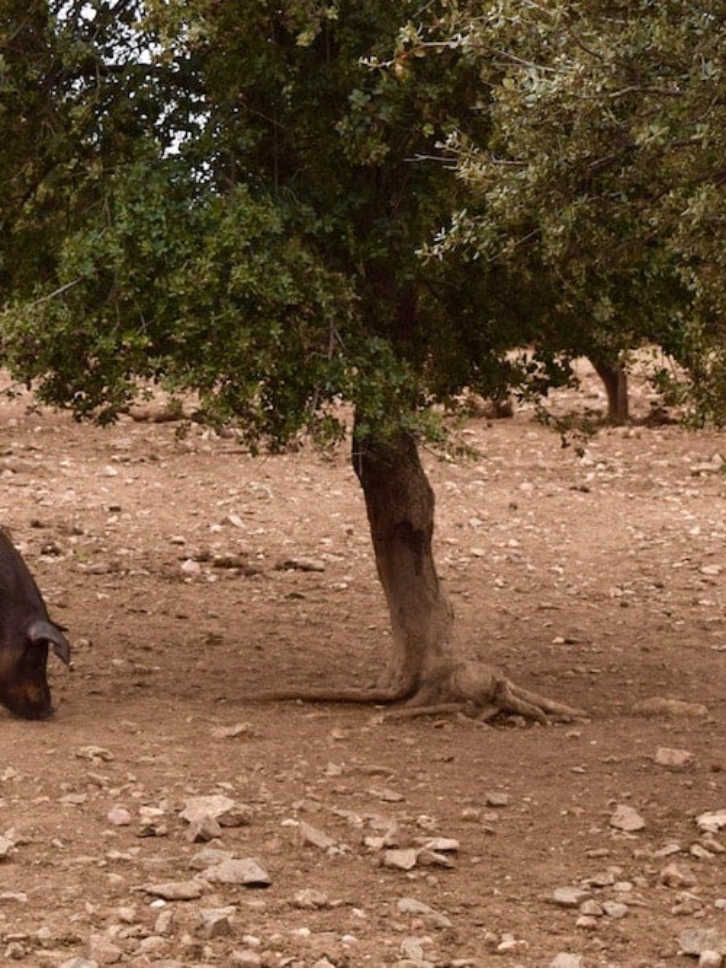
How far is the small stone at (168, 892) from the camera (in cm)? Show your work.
Edges: (139, 890), (204, 885)
Actual size ≈ 29.3 cm
Apparent size = √((204 - 139)² + (890 - 885)²) = 65 px
Focal length ≈ 1780 px
Distance = focal length × actual size / apparent size = 1780 × 29.3 / 65 = 802.4 cm
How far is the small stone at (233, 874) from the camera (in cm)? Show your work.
Edges: (202, 874), (271, 876)
Actual size ≈ 32.0 cm
Apparent size = √((271 - 202)² + (876 - 874)²) = 69 px
Distance = focal length × actual size / apparent size = 1780 × 32.0 / 69 = 825.5 cm
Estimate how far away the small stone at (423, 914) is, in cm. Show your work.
Edges: (396, 902), (452, 924)
Actual size ≈ 27.1 cm
Apparent size = √((452 - 396)² + (924 - 902)²) = 60 px
Distance = focal length × actual size / apparent size = 1780 × 27.1 / 60 = 804.0 cm
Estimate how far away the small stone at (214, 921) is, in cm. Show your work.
Edges: (196, 927), (233, 927)
Actual size ≈ 15.5 cm
Apparent size = 233 - 196 = 37 px
Distance = focal length × actual size / apparent size = 1780 × 15.5 / 37 = 745.7 cm
